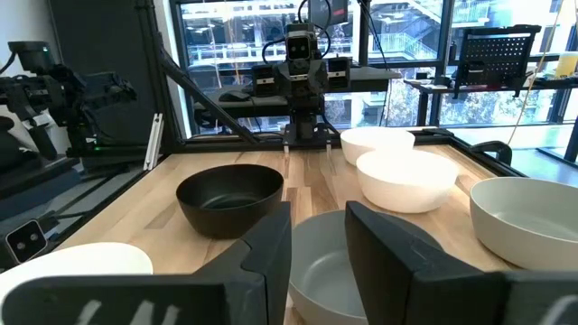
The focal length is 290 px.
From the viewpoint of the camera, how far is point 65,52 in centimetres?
262.8

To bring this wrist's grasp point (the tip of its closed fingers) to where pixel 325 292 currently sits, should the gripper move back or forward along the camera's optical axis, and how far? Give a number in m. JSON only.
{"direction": "forward", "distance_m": 0.209}

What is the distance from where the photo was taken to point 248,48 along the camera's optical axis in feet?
11.315

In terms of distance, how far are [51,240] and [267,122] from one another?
78.5cm

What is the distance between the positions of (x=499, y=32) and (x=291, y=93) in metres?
2.245

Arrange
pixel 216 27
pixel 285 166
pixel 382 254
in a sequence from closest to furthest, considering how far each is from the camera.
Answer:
pixel 382 254, pixel 285 166, pixel 216 27

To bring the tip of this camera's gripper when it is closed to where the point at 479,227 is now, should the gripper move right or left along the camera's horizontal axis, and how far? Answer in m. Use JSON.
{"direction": "right", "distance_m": 0.220}

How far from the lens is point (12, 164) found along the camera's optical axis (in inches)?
48.65

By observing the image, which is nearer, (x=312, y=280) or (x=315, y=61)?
(x=312, y=280)

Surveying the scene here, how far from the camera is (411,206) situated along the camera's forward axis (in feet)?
1.457

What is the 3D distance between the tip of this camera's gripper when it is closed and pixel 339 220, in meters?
0.260

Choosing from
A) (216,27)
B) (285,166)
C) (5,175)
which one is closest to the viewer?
(285,166)

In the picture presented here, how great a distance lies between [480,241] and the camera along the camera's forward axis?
0.388 m

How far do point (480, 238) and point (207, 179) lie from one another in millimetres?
410

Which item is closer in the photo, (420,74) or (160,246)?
(160,246)

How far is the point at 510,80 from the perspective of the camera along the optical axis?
2.231 meters

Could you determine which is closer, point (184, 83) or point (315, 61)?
point (315, 61)

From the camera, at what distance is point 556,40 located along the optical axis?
314.2 cm

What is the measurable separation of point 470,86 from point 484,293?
2.662 meters

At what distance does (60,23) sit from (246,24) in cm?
174.2

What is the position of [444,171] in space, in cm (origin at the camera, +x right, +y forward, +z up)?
(25.0, 48.6, -1.4)

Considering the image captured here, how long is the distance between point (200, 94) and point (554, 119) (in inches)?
174.61

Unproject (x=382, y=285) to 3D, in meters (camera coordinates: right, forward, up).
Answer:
(0.022, 0.073, -0.030)

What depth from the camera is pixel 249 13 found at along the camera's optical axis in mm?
3323

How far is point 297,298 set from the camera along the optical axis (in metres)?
0.255

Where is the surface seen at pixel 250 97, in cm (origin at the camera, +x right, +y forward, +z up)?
(-17.1, 114.4, 25.5)

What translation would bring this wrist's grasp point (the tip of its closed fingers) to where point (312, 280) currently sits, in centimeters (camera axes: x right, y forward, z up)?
(1.1, 22.8, -11.6)
